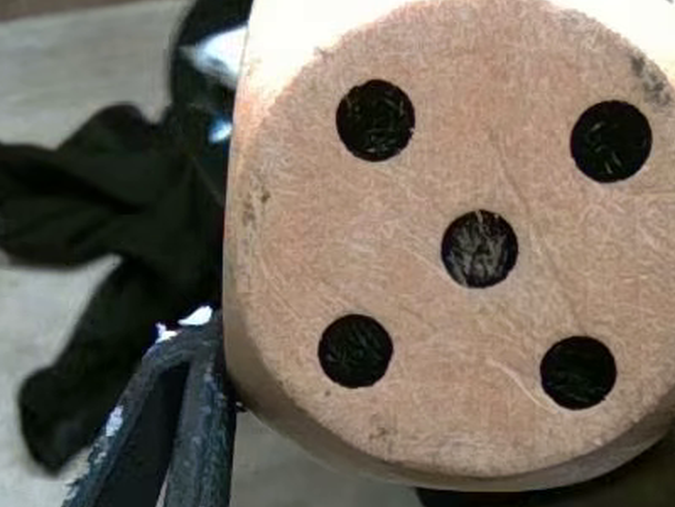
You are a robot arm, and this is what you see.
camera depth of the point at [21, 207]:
1.39 m
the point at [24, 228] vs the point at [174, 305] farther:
The point at [24, 228]
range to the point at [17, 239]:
1.35 m
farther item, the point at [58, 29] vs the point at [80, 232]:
The point at [58, 29]
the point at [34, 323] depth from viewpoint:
1.25 m
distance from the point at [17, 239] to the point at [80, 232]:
0.08 m
